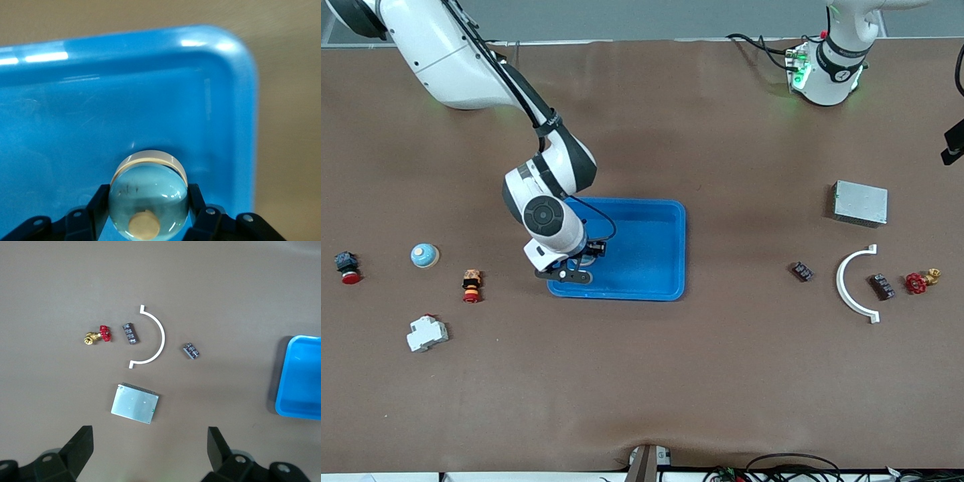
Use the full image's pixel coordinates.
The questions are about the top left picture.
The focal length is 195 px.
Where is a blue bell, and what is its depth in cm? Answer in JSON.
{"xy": [148, 201], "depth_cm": 12.1}
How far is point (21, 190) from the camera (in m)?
0.173
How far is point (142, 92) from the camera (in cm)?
14.9
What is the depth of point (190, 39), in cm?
11.1
